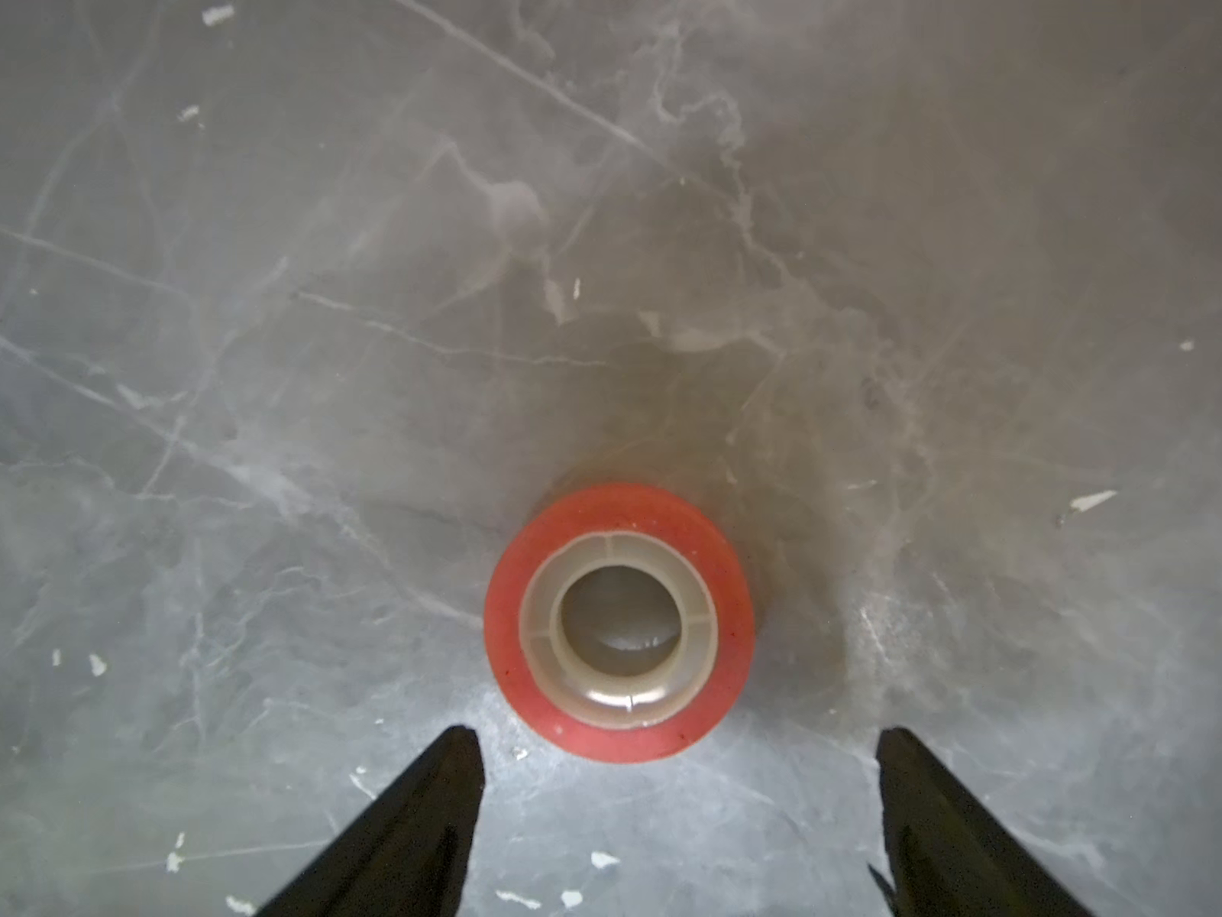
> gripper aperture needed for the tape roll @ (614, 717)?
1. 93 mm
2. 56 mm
2
